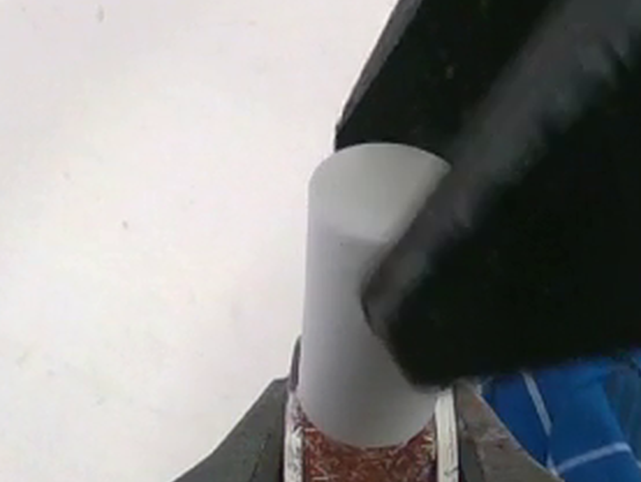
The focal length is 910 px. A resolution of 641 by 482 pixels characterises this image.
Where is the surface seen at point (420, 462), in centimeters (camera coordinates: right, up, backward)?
(1.2, -2.6, -10.5)

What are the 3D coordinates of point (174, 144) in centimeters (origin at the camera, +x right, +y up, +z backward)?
(-7.7, 5.1, -49.8)

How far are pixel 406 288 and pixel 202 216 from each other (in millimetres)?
399

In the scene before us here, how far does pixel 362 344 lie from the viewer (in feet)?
0.30

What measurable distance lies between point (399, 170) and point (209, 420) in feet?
1.08

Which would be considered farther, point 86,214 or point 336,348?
point 86,214

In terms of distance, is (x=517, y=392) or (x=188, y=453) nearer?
(x=517, y=392)

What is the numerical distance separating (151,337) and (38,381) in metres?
0.05

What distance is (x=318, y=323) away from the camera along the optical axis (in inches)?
3.71

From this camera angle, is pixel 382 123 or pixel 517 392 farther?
pixel 517 392

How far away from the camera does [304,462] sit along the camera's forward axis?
10.6 centimetres

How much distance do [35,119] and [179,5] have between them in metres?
0.12

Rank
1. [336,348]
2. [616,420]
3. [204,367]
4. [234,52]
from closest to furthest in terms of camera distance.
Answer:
[336,348]
[616,420]
[204,367]
[234,52]

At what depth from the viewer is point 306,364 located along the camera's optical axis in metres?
0.10

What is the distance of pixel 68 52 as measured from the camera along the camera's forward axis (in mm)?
537

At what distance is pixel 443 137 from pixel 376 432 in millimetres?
34

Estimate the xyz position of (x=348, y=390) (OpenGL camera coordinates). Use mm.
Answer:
(3, -16, -99)

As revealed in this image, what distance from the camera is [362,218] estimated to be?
8.4 cm

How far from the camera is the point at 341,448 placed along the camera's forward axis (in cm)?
10.6

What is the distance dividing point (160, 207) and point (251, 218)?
1.83 inches

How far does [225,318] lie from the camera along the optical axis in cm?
43.5

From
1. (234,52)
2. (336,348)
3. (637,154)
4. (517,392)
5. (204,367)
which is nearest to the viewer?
(637,154)

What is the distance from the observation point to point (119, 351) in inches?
16.61
